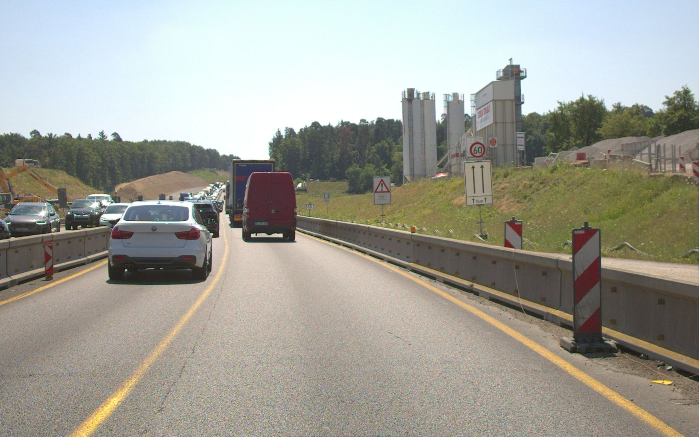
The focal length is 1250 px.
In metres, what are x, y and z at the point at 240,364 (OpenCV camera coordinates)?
(-0.99, 1.38, 11.49)

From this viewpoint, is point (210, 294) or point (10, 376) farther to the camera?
point (210, 294)

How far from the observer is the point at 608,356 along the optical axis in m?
12.0

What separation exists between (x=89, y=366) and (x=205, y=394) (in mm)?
2082

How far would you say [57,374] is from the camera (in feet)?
35.4

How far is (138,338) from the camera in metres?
13.6

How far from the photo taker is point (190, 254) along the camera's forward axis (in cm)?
2201

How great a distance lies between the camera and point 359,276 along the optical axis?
81.5ft

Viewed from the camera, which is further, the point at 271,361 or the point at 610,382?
the point at 271,361

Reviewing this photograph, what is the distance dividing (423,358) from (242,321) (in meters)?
4.16

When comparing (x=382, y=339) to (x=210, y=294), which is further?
(x=210, y=294)

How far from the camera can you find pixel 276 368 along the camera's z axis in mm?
11255

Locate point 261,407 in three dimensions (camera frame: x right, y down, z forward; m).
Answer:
(-0.63, 1.42, 9.19)

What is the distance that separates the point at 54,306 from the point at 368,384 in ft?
27.4

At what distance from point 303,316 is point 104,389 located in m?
6.65

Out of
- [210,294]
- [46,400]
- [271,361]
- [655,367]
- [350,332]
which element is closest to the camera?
[46,400]

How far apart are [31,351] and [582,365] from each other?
5.37m

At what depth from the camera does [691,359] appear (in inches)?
419

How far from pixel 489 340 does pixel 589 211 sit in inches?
1734

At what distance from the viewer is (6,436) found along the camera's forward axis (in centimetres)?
810

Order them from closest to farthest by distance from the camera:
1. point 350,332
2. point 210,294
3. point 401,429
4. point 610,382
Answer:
point 401,429 < point 610,382 < point 350,332 < point 210,294

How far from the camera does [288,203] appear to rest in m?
46.6

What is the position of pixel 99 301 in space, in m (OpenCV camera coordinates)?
(-3.68, 1.29, 18.51)
